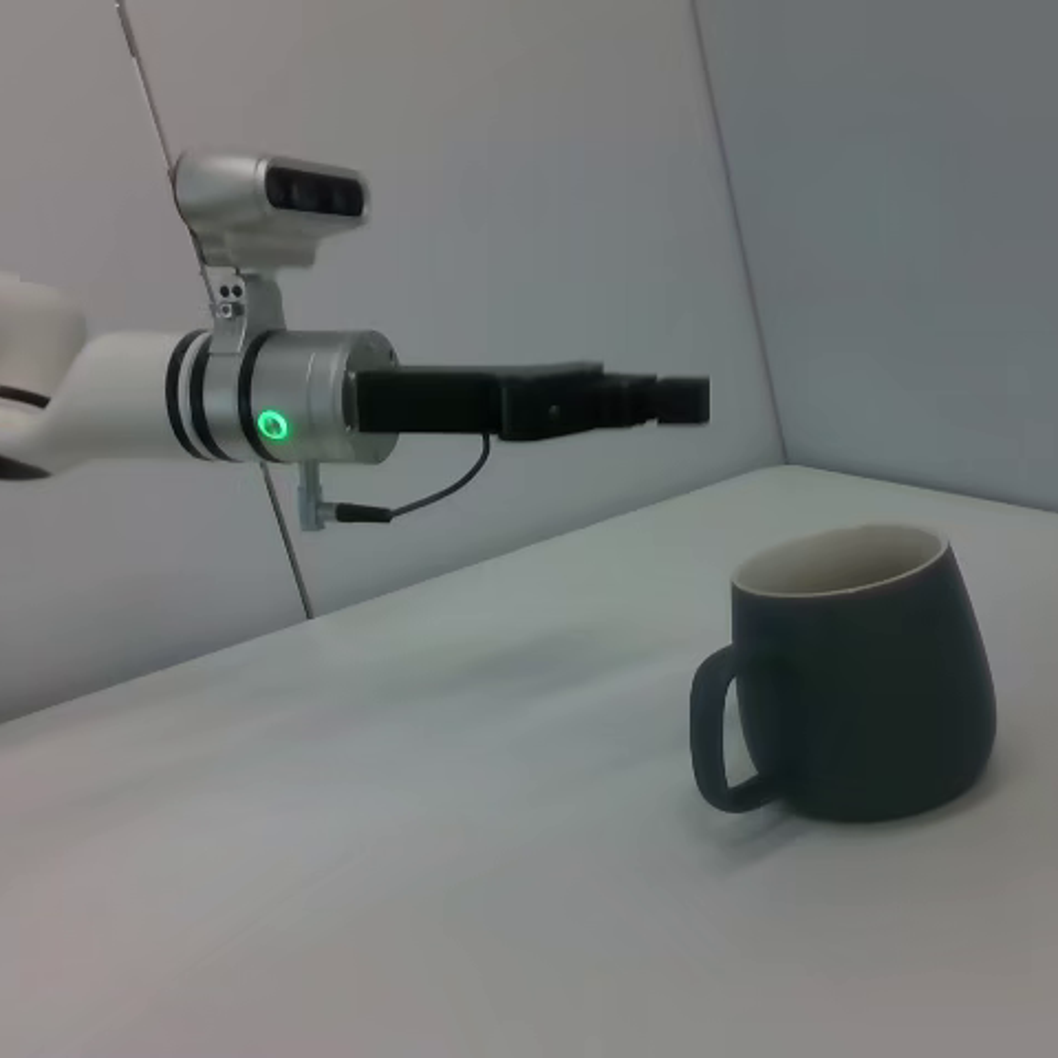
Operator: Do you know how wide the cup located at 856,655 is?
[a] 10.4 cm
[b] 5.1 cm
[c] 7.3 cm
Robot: a
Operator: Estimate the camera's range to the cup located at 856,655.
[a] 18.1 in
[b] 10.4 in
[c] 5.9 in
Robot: a
